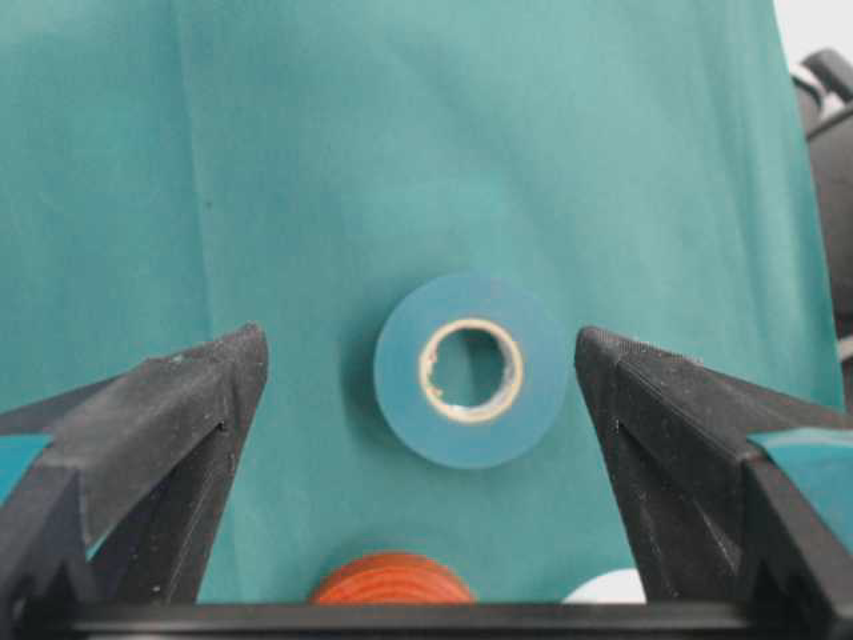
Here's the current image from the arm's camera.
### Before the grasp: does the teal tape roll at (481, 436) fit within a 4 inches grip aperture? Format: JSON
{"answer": true}

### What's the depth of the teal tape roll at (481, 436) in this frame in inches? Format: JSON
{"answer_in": 12.2}

